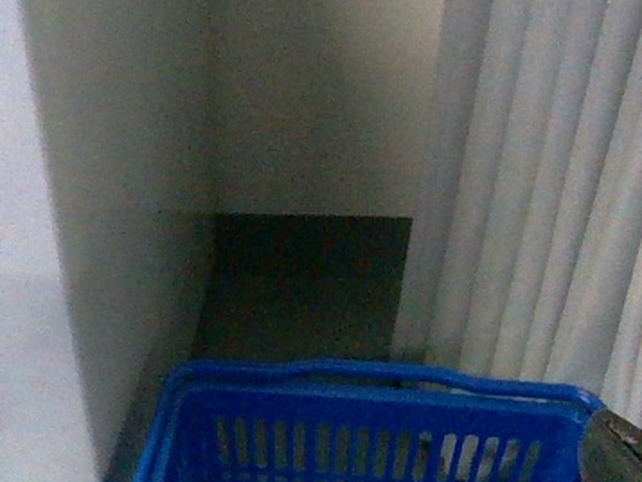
Q1. Tell me how far into the scene pixel (44, 202) sits, measured from the camera. Roughly is fine.
A1. 37 centimeters

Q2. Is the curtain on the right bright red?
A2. No, it's pale, a greyish white.

Q3. Give me the depth of pixel (63, 178). Roughly is fine.
A3. 38 centimeters

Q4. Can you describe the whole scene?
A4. A blue plastic basket with slotted sides sits at the bottom of the view, only partly in frame. Behind it are plain pale walls with a dark area low down, and a pale curtain hangs in folds on the right. The image is dim and grainy.

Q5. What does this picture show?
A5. It shows the upper part of a blue slotted plastic basket in front of pale walls, with a light curtain hanging to the right.

Q6. Pixel (62, 150) — depth? Roughly is fine.
A6. 38 centimeters

